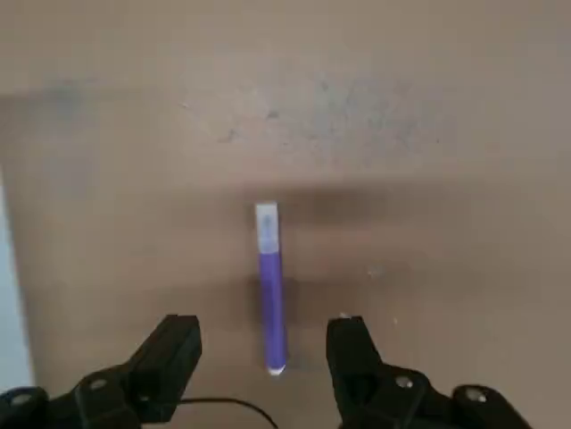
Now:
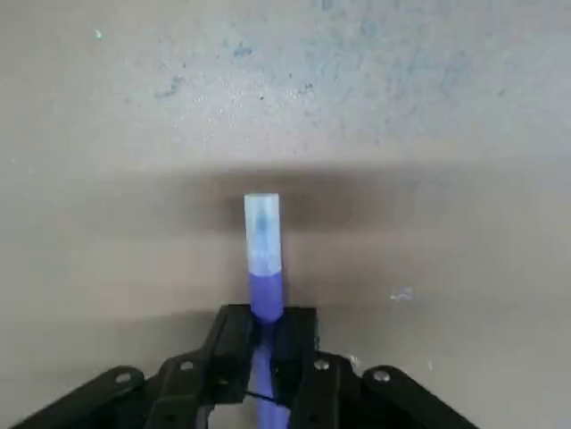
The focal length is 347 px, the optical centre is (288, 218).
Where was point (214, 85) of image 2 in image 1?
[255, 135]
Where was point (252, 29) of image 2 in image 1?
[279, 102]
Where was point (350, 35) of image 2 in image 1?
[339, 104]
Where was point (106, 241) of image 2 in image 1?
[184, 232]
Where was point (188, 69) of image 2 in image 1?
[239, 125]
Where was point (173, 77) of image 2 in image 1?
[230, 131]
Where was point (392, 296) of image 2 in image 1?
[368, 271]
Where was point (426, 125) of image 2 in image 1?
[388, 160]
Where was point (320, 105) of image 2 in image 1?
[321, 147]
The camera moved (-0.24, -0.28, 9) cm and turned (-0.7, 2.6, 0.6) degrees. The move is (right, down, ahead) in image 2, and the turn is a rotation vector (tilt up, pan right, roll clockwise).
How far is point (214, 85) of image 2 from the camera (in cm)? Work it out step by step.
In image 1: (255, 135)
Lens distortion: small
Corrected for the turn = (255, 135) rotated by (0.7, -2.6, -0.6) degrees = (238, 130)
Disparity in y = 130 − 85 = 45 px
Pixels from centre = 130 − 218 = -88 px
Depth = (focal length × move down − pixels from centre × move ahead) / disparity = (347 × (-0.28) − (-88) × 9) / 45 = (-97.16 − (-792)) / 45 = 694.84 / 45 = 15.4 cm
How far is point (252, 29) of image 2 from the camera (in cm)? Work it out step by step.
In image 1: (279, 102)
Lens distortion: small
Corrected for the turn = (279, 102) rotated by (0.7, -2.6, -0.6) degrees = (262, 97)
Disparity in y = 97 − 29 = 68 px
Pixels from centre = 97 − 218 = -121 px
Depth = (focal length × move down − pixels from centre × move ahead) / disparity = (347 × (-0.28) − (-121) × 9) / 68 = (-97.16 − (-1089)) / 68 = 991.84 / 68 = 14.6 cm
